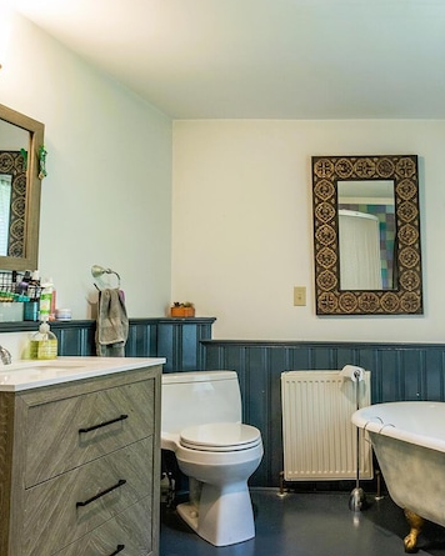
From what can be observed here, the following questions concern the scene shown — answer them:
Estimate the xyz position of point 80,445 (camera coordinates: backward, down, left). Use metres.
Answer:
(-1.49, 0.55, 0.45)

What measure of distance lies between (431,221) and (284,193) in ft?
3.24

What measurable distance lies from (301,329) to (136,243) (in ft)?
3.82

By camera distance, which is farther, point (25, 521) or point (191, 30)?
point (191, 30)

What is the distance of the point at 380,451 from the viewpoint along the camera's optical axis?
6.98 ft

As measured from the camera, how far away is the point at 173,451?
2.43 metres

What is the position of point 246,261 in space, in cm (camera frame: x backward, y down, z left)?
(-320, -9, -18)

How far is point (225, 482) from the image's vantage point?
7.02 ft

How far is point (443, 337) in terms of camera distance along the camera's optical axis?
287cm

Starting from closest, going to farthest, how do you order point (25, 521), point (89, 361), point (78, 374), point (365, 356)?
1. point (25, 521)
2. point (78, 374)
3. point (89, 361)
4. point (365, 356)

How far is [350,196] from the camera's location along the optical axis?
3.11 meters

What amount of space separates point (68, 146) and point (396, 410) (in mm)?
2207

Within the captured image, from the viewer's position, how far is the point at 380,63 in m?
2.51

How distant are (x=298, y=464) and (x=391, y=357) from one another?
915mm

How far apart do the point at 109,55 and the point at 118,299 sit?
1.21 m

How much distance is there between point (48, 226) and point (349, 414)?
1.94 metres

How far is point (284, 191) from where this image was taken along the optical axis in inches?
127

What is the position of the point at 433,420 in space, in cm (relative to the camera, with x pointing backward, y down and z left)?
(-248, 82, -122)

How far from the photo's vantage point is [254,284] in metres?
3.16

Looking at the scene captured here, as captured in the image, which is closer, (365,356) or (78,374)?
(78,374)

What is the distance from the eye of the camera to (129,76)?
2.87 m

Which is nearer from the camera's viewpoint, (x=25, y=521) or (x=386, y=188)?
(x=25, y=521)

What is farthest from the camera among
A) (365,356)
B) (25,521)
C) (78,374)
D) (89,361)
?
(365,356)
